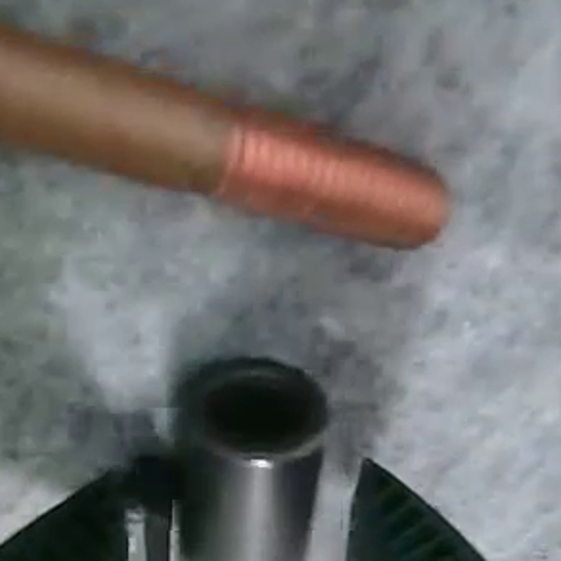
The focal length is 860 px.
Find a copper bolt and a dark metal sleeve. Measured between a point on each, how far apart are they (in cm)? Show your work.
Copper bolt: pixel (29, 90), depth ≈ 7.6 cm
Dark metal sleeve: pixel (251, 500), depth ≈ 9.8 cm
Offset in the image plane ≈ 4.5 cm
Depth offset = 9.8 − 7.6 = 2.2 cm
Straight-line distance = √(offset in the image plane² + depth offset²) = √(4.5² + 2.2²) = 5.0 cm
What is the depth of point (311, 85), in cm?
9.2
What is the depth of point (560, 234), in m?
0.111
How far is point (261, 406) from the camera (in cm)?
10.8
